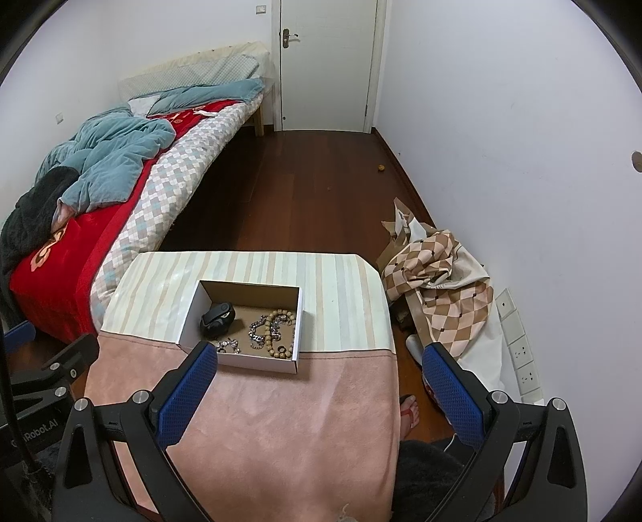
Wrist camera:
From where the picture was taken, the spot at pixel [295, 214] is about 130 cm away.
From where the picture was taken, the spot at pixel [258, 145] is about 189 cm away.
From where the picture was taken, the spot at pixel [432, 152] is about 111 cm away.
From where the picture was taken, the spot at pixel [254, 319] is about 42 cm away.
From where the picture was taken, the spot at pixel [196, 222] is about 124 cm away.
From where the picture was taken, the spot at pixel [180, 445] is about 27 cm away.
